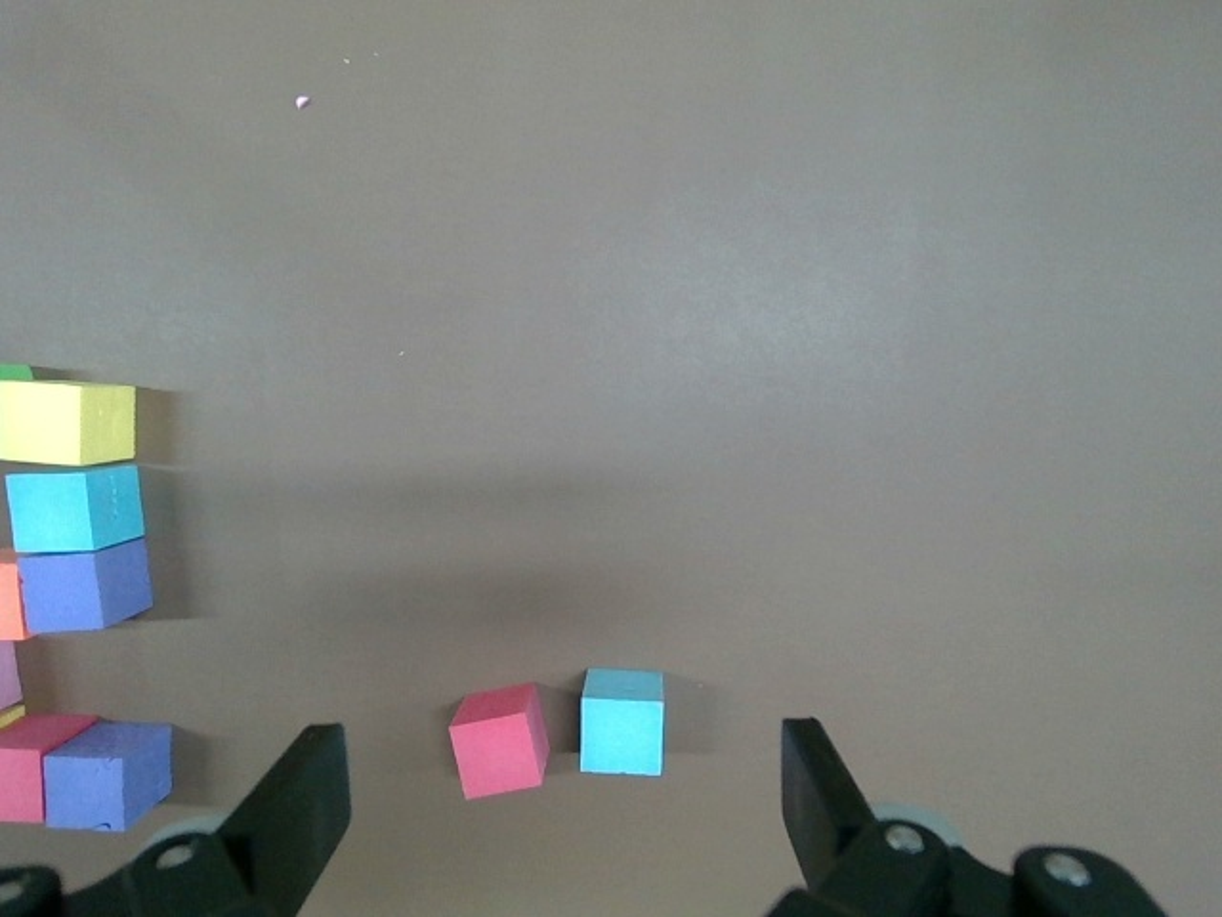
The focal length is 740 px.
Moving the orange block at (10, 581) the least distance sideways to touch a side border, which border, left or right, would it touch?
Options: left | right
left
If the photo were rotated 90 degrees clockwise, would the yellow block at (52, 421) appear above or below the light blue block at (621, 698)?
Options: below | above
above
Would shifting the light blue block at (621, 698) to the right, in the camera's view, reduce its clearance from the yellow block at (52, 421)?
Options: yes | no
no
